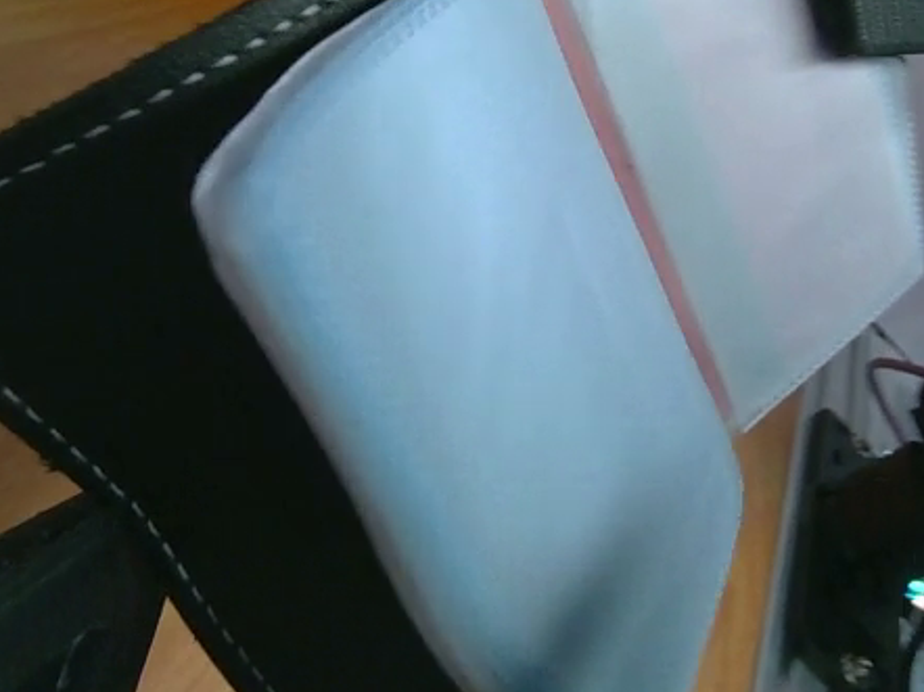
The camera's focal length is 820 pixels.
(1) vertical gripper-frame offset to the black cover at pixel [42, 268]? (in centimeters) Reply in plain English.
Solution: The tool-frame vertical offset from the gripper line to the black cover at pixel [42, 268] comes out to 3.8 centimetres up.
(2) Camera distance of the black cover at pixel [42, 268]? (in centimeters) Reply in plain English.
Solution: From where the picture was taken, the black cover at pixel [42, 268] is about 7.4 centimetres away.
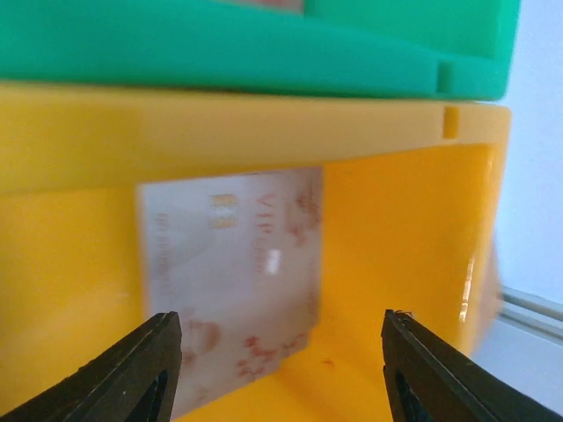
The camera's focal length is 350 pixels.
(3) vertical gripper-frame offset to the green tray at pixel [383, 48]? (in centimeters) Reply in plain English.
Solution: The tool-frame vertical offset from the gripper line to the green tray comes out to 7.1 centimetres up.
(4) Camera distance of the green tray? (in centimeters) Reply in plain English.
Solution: From where the picture was taken, the green tray is about 6.4 centimetres away.
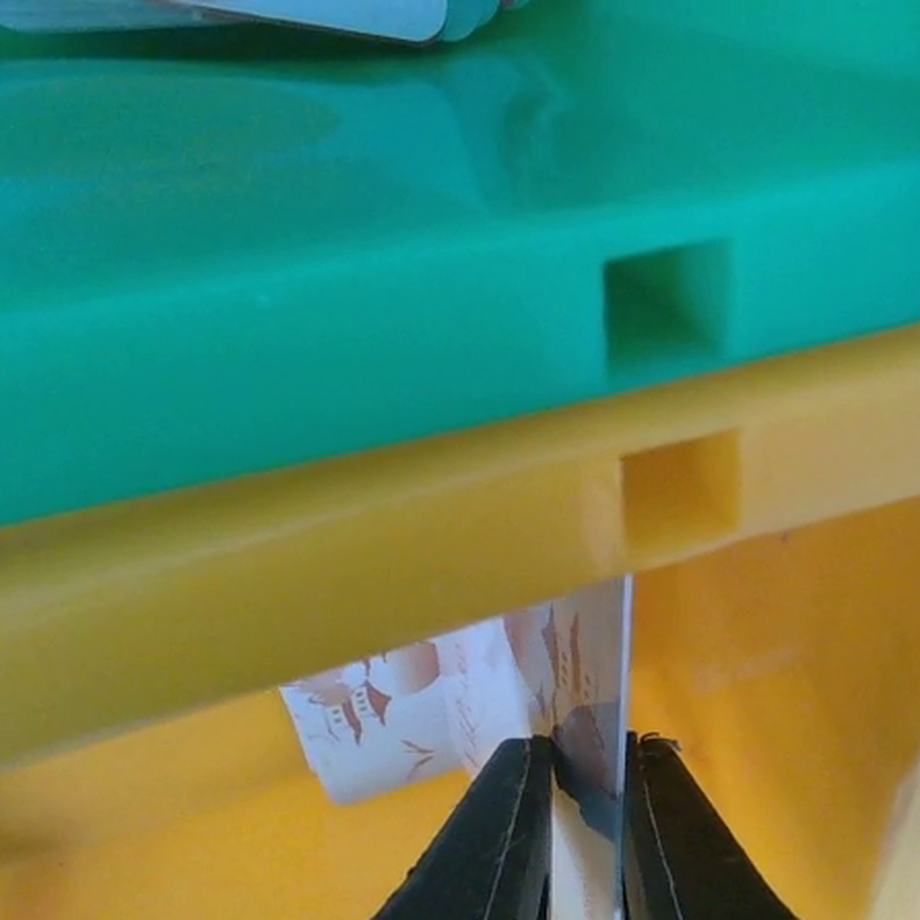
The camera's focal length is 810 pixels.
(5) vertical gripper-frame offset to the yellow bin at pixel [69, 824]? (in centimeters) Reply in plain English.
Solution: The tool-frame vertical offset from the gripper line to the yellow bin comes out to 4.4 centimetres down.
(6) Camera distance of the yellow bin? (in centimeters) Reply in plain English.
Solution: From where the picture was taken, the yellow bin is about 14.3 centimetres away.
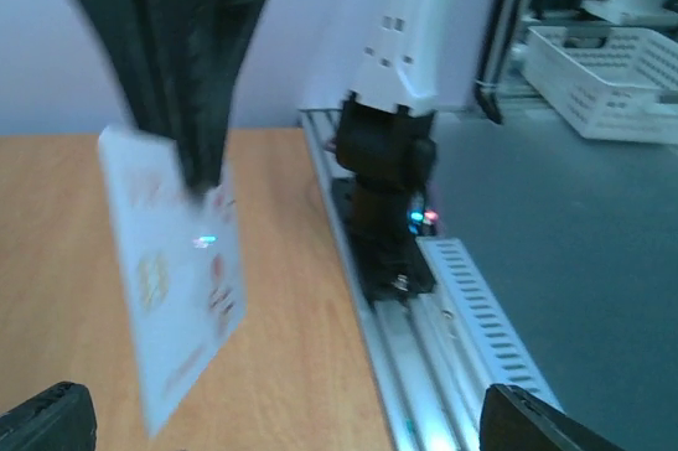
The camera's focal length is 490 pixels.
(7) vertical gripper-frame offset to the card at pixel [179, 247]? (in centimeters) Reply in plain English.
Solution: The tool-frame vertical offset from the gripper line to the card at pixel [179, 247] comes out to 2.3 centimetres up.
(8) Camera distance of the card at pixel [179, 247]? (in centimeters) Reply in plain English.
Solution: From where the picture was taken, the card at pixel [179, 247] is about 11.0 centimetres away.
